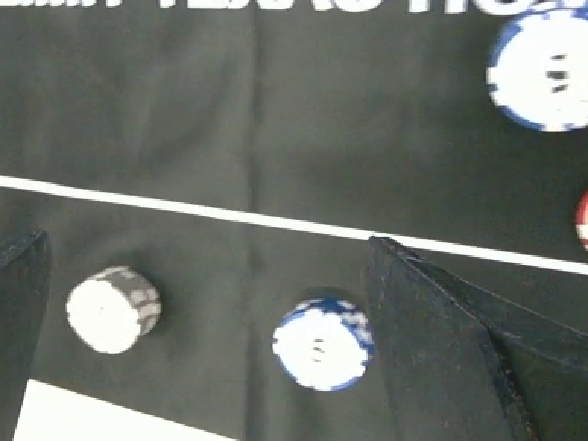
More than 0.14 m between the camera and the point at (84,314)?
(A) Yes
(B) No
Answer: A
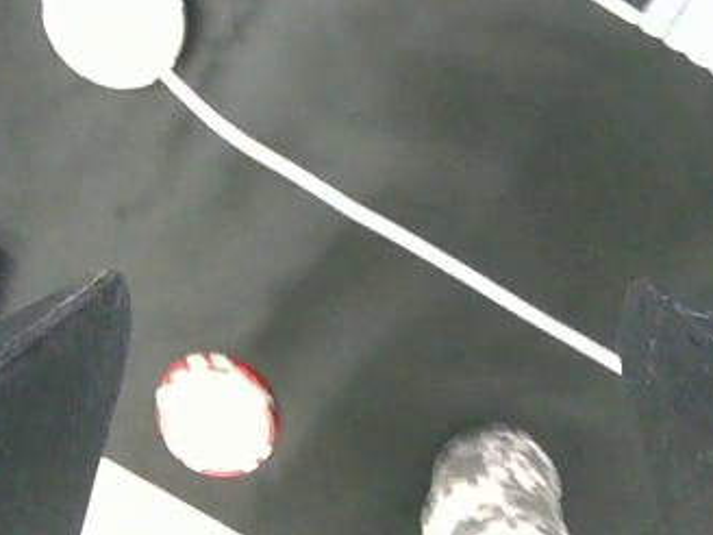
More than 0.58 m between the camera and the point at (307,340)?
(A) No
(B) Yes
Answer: A
